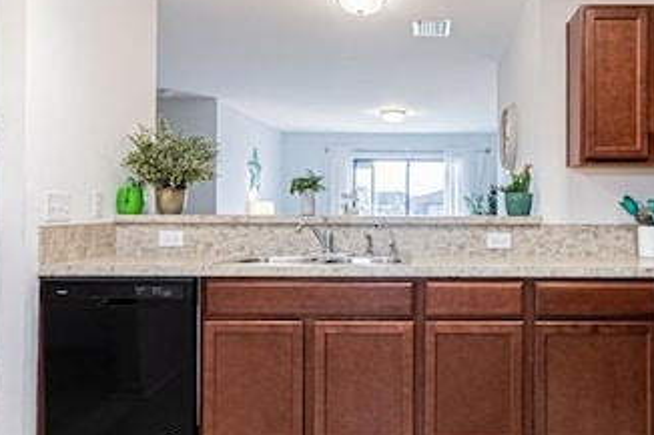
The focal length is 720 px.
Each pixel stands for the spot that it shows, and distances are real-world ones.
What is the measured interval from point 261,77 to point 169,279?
4065 millimetres

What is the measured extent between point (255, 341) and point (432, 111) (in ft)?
19.7

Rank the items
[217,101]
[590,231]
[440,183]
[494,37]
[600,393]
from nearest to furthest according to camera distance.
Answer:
1. [600,393]
2. [590,231]
3. [494,37]
4. [217,101]
5. [440,183]

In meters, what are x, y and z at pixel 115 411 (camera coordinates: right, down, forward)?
(-0.85, 0.80, 3.08)

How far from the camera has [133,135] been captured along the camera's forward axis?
399 cm

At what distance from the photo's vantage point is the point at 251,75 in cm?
676

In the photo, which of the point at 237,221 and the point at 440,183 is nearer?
the point at 237,221

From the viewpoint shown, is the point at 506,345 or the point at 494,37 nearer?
the point at 506,345

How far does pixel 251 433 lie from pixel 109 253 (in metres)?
1.23

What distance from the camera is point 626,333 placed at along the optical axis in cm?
285

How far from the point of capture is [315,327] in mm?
3034

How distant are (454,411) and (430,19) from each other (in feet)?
8.71

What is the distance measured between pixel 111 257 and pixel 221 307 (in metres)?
0.89

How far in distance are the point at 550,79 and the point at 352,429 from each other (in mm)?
1987

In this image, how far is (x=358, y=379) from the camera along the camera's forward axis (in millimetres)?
3012

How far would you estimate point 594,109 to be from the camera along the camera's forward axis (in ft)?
10.5

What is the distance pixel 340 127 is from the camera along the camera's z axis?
10406mm

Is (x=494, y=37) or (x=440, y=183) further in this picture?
(x=440, y=183)

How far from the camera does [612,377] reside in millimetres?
2856

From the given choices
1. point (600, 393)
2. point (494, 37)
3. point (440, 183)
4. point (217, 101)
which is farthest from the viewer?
point (440, 183)

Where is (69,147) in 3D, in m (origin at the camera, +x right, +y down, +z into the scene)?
(-1.11, -0.30, 3.39)

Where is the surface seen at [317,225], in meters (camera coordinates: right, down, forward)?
(-0.04, 0.04, 3.64)

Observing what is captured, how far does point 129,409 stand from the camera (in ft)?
10.1
